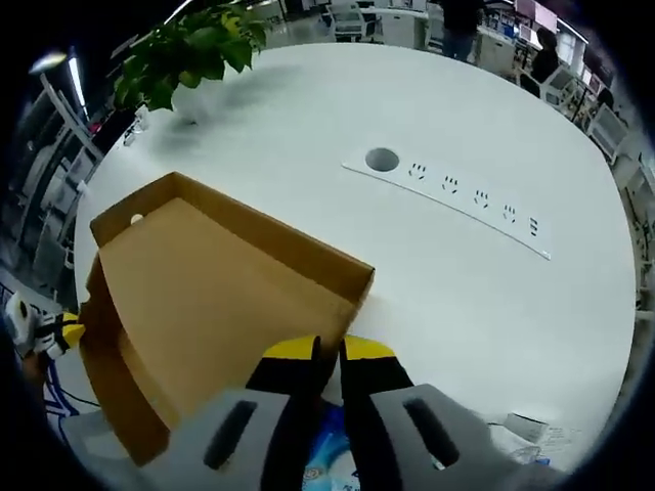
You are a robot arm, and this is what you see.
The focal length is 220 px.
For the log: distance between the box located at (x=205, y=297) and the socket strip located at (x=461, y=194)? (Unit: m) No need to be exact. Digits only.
0.28
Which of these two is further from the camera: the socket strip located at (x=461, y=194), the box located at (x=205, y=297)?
socket strip
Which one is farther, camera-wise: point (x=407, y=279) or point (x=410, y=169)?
point (x=410, y=169)
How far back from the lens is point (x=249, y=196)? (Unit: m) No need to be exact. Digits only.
0.25
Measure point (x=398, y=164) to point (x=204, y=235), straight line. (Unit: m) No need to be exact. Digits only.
0.24
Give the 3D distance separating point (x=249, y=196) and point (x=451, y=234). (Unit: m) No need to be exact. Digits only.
0.24
